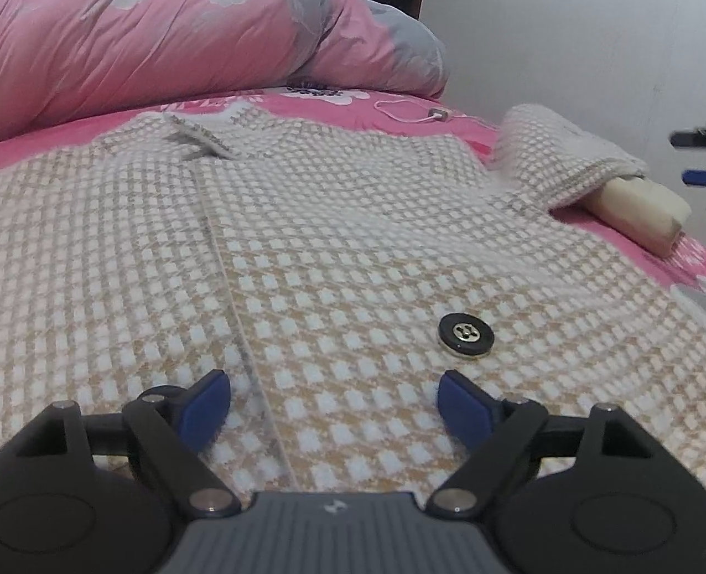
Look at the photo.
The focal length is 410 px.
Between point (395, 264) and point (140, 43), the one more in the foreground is point (395, 264).
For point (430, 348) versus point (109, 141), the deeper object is point (109, 141).
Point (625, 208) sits 39 centimeters from the camera.
